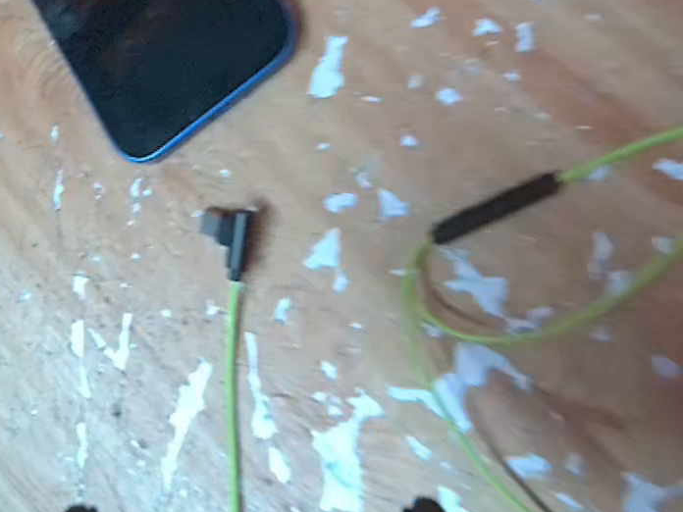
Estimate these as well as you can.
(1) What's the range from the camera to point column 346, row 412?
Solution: 20.1 cm
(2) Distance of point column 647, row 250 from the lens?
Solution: 19.2 cm
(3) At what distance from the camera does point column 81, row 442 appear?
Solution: 21.0 cm
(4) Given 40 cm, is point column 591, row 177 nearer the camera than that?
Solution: yep
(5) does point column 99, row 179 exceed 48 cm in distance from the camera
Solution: nope
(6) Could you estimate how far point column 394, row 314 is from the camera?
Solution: 19.9 cm
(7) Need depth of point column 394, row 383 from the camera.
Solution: 19.9 cm
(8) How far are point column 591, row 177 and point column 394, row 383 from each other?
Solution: 7.8 cm
